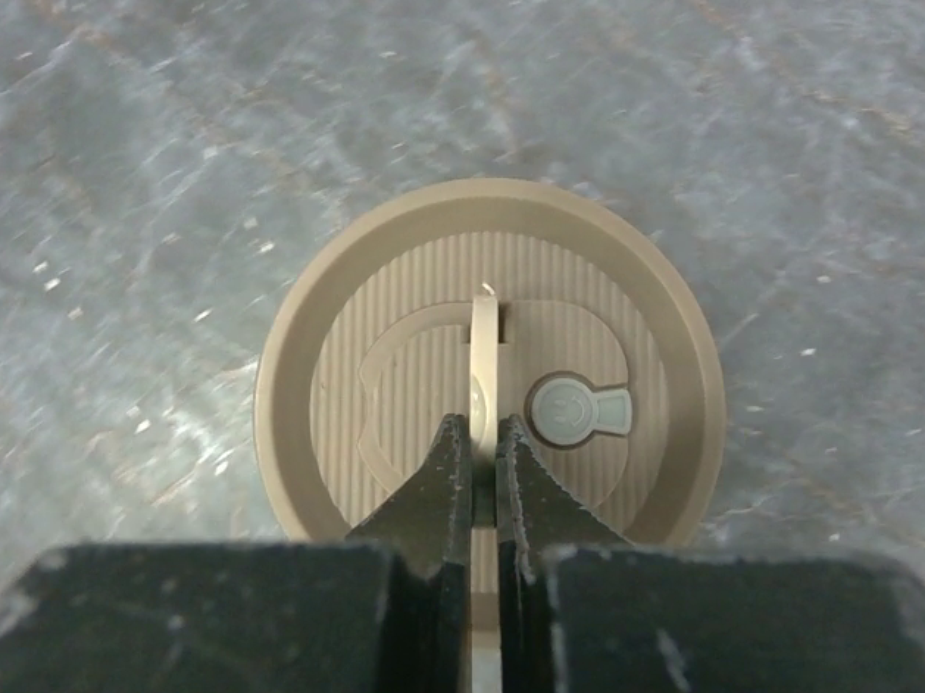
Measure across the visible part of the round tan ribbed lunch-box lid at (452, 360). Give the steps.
True span ≈ 11.1 cm
Edges: (262, 358), (718, 363)
Span in pixels = √((718 - 262)² + (363 - 358)²) = 456 px
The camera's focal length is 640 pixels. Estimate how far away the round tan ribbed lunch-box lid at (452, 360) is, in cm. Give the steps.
Distance = focal length × true span / span in pixels = 640 × 11.1 / 456 = 15.6 cm
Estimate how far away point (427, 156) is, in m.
0.225
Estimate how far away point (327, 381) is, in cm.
16.2
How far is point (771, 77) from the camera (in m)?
0.225
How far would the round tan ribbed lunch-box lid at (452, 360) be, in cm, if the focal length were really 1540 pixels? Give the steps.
Distance = focal length × true span / span in pixels = 1540 × 11.1 / 456 = 37.5 cm
